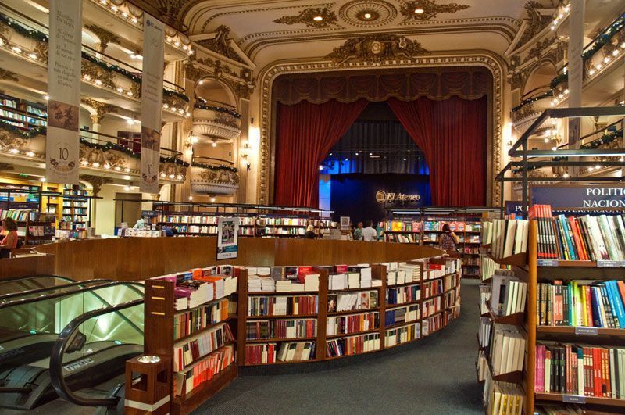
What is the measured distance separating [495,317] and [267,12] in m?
14.7

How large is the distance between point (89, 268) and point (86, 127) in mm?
6519

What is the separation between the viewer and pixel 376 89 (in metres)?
16.9

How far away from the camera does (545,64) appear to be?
526 inches

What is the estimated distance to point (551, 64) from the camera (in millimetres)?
13234

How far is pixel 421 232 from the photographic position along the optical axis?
11594mm

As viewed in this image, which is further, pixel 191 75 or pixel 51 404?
pixel 191 75

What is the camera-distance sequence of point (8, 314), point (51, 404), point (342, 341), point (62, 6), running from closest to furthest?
point (51, 404) < point (8, 314) < point (342, 341) < point (62, 6)

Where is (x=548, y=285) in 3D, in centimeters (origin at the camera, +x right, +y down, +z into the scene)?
(148, 49, 270)

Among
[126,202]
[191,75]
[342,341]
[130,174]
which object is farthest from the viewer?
[126,202]

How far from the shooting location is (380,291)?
527 cm

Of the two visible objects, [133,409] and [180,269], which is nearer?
[133,409]

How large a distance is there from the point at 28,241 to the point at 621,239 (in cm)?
1173

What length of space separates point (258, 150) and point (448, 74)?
8064mm

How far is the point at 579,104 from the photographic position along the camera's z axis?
629 centimetres

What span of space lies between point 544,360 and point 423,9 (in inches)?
560

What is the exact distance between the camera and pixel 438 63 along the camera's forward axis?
16.5 meters

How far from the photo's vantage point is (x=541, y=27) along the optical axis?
43.1 feet

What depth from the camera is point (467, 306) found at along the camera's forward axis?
8156 mm

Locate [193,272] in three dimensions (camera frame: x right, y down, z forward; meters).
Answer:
(-1.21, 0.66, 4.35)

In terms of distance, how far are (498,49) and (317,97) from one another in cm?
701

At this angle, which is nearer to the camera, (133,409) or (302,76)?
(133,409)

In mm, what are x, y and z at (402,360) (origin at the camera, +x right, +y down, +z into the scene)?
(1088, 1846, 5164)
